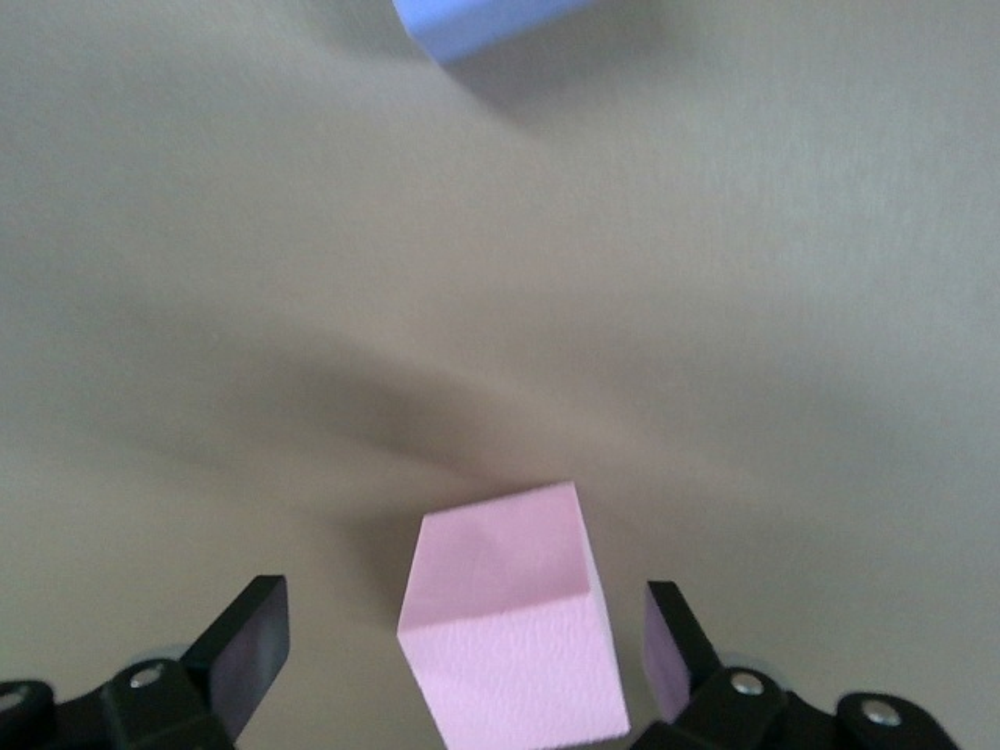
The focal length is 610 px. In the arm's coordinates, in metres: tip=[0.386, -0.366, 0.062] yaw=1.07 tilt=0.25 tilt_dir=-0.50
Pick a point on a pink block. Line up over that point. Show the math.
Pink block: at (505, 632)
Going straight down, the gripper lands at: (476, 486)
Error right in the image: about 0.010 m
Error up in the image: about -0.014 m
Image right, in the arm's axes = (cos(yaw), sin(yaw)) = (cos(1.07), sin(1.07)) = (0.480, 0.877)
Image up, in the arm's axes = (-sin(yaw), cos(yaw)) = (-0.877, 0.480)
Move = error right * image right + error up * image up = 0.010 * (0.480, 0.877) + (-0.014) * (-0.877, 0.480) = (0.017, 0.002) m
Goal = tip + move = (0.386, -0.366) + (0.017, 0.002) = (0.403, -0.364) m
Length of the move = sqrt(0.017^2 + 0.002^2) = 0.017 m
Already lined up (within 0.02 m)? 0.017 < 0.02, so yes
